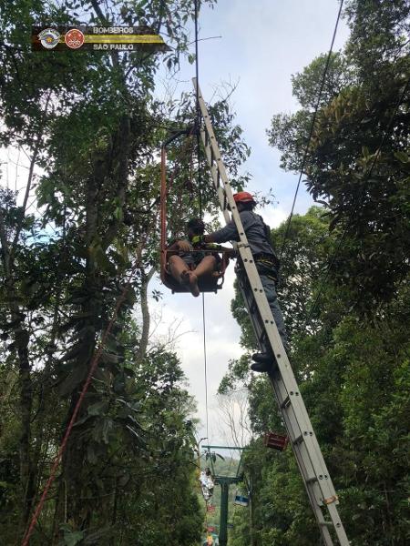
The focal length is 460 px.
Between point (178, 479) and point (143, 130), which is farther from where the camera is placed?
point (178, 479)

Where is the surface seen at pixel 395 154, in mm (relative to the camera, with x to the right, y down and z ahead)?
(1985, -1236, 4785)

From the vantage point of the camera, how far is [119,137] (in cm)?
552

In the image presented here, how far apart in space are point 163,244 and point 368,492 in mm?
5615

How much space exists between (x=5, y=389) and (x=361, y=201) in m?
5.33

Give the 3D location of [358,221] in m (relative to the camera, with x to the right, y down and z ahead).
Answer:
(1.75, -0.59, 5.24)

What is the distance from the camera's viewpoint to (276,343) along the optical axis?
2.87 m

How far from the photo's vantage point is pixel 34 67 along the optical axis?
4672mm

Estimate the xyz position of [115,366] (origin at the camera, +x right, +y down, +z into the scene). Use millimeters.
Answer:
(-739, 769, 3789)

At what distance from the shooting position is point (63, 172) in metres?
5.24

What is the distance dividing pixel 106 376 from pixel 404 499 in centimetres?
516

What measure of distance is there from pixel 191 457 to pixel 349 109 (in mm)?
4891

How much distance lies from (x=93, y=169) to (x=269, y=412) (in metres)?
12.1

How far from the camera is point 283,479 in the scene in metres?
12.2

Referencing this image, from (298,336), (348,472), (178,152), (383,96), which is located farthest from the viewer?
(298,336)

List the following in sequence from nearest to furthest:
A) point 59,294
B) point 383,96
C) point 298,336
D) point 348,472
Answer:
point 59,294 → point 383,96 → point 348,472 → point 298,336

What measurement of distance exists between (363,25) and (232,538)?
73.7ft

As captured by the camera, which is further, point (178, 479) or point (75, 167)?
point (178, 479)

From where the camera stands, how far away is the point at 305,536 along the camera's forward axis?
31.1 ft

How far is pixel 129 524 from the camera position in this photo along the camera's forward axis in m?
6.21

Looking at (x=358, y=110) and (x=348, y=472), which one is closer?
(x=358, y=110)

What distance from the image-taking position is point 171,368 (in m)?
10.5

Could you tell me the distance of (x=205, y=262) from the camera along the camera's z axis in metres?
4.01
